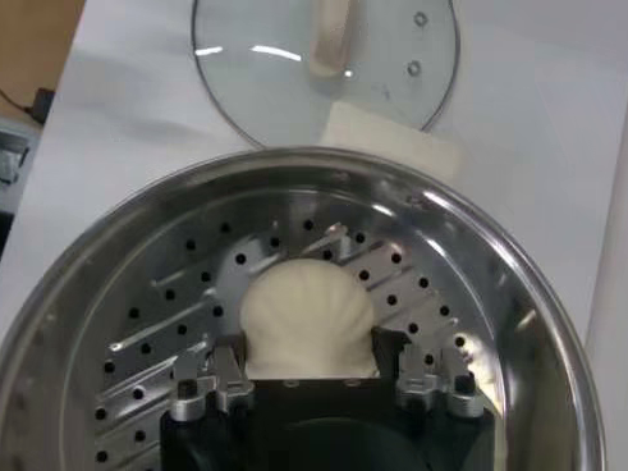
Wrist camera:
far object pixel column 274, row 164 vs pixel column 367, row 275 - Pixel column 367, row 275.
pixel column 201, row 383 vs pixel column 537, row 21 nearer - Pixel column 201, row 383.
pixel column 19, row 280 camera depth - 38.9 cm.
sensor-to-pixel column 145, row 71 distance - 42.6 cm.
pixel column 99, row 155 camera depth - 41.1 cm.
